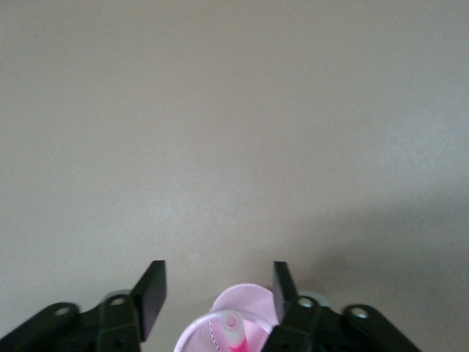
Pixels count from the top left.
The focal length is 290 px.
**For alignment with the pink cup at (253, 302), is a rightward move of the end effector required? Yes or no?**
Yes.

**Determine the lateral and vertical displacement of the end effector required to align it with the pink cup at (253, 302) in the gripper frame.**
2.5 cm to the right, then 5.8 cm down.

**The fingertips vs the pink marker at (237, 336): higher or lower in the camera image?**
Higher.

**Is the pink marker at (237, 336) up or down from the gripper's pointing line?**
Down.

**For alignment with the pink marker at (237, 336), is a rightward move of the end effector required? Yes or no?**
Yes.

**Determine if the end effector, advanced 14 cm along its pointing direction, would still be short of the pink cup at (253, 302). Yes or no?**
No.

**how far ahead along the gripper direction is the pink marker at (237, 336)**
Roughly 3.6 cm.

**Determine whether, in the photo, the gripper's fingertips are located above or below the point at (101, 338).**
Above.

